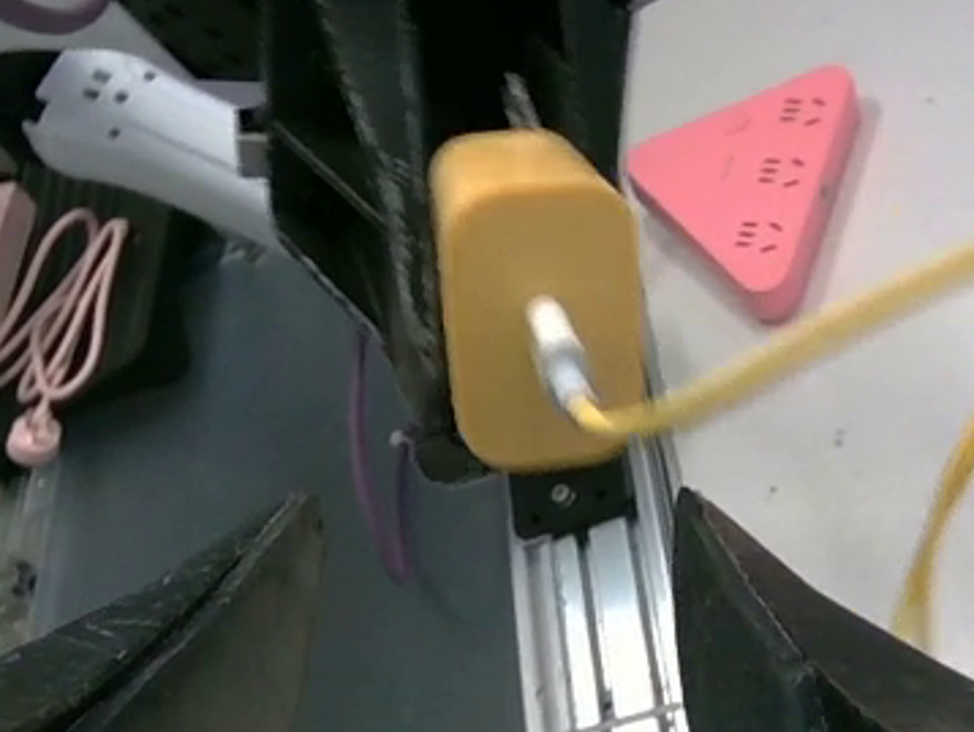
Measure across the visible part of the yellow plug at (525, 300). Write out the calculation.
Actual size ≈ 2.8 cm
Opposite edges: (441, 307), (639, 291)
Apparent size = sqrt((639 - 441)^2 + (307 - 291)^2) = 199 px
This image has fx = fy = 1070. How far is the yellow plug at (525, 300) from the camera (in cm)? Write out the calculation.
Depth = focal length * actual size / apparent size = 1070 * 2.8 / 199 = 15.1 cm
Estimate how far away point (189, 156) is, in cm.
51.3
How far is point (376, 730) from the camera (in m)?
0.581
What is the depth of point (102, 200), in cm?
95.4
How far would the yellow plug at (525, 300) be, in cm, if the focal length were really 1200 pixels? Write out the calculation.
Depth = focal length * actual size / apparent size = 1200 * 2.8 / 199 = 16.9 cm
